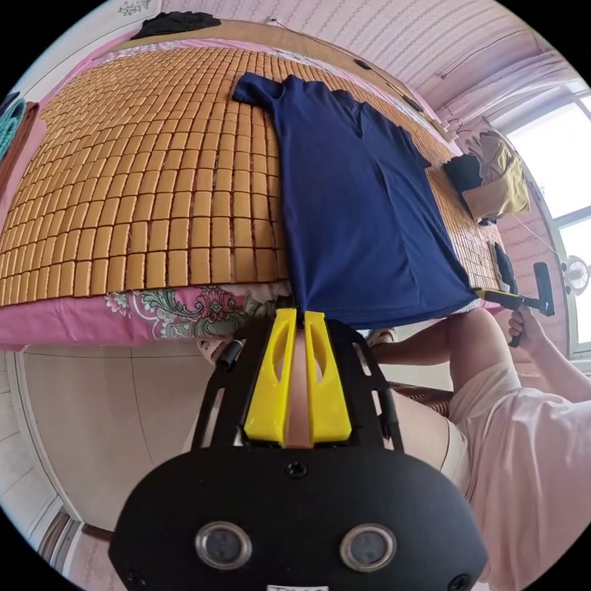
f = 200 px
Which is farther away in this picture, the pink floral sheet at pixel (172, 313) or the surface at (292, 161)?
the surface at (292, 161)
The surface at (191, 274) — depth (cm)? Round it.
around 21 cm
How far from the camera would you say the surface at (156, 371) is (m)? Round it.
around 0.61 m
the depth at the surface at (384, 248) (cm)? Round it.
around 32 cm
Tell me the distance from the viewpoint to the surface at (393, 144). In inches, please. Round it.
around 18 in
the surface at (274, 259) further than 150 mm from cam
yes
